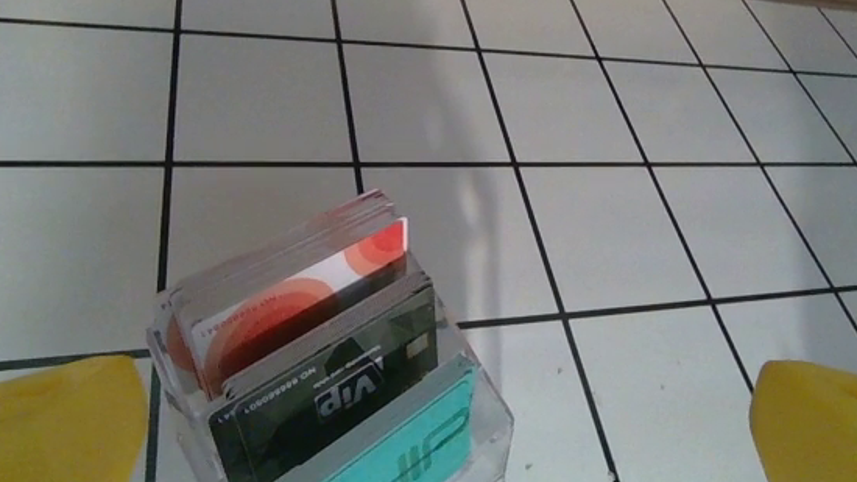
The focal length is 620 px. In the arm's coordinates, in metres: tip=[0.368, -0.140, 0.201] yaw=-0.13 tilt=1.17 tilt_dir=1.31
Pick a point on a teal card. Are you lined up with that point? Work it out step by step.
Teal card: pixel (394, 474)
Spot straight below the gripper: below the image
Error right in the image: about 0.026 m
Error up in the image: about 0.024 m
Image right, in the arm's axes = (cos(yaw), sin(yaw)) = (cos(-0.13), sin(-0.13)) = (0.992, -0.130)
Image up, in the arm's axes = (-sin(yaw), cos(yaw)) = (0.130, 0.992)
Move = error right * image right + error up * image up = 0.026 * (0.992, -0.130) + 0.024 * (0.130, 0.992) = (0.029, 0.020) m
Goal = tip + move = (0.368, -0.140) + (0.029, 0.020) = (0.397, -0.120) m
Distance to move = sqrt(0.029^2 + 0.020^2) = 0.035 m
Lined up (within 0.02 m)? 0.035 >= 0.02, so no
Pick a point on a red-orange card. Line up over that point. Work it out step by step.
Red-orange card: pixel (317, 272)
Spot straight below the gripper: below the image
Error right in the image: about -0.015 m
Error up in the image: about 0.079 m
Image right, in the arm's axes = (cos(yaw), sin(yaw)) = (cos(-0.13), sin(-0.13)) = (0.992, -0.130)
Image up, in the arm's axes = (-sin(yaw), cos(yaw)) = (0.130, 0.992)
Move = error right * image right + error up * image up = -0.015 * (0.992, -0.130) + 0.079 * (0.130, 0.992) = (-0.005, 0.080) m
Goal = tip + move = (0.368, -0.140) + (-0.005, 0.080) = (0.363, -0.060) m
Distance to move = sqrt((-0.005)^2 + 0.080^2) = 0.080 m
Lined up to begin with (within 0.02 m)? 0.080 >= 0.02, so no
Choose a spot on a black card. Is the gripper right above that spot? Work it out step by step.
Black card: pixel (332, 389)
Spot straight below the gripper: below the image
Error right in the image: about -0.001 m
Error up in the image: about 0.048 m
Image right, in the arm's axes = (cos(yaw), sin(yaw)) = (cos(-0.13), sin(-0.13)) = (0.992, -0.130)
Image up, in the arm's axes = (-sin(yaw), cos(yaw)) = (0.130, 0.992)
Move = error right * image right + error up * image up = -0.001 * (0.992, -0.130) + 0.048 * (0.130, 0.992) = (0.005, 0.048) m
Goal = tip + move = (0.368, -0.140) + (0.005, 0.048) = (0.373, -0.092) m
Distance to move = sqrt(0.005^2 + 0.048^2) = 0.048 m
Lined up (within 0.02 m)? 0.048 >= 0.02, so no
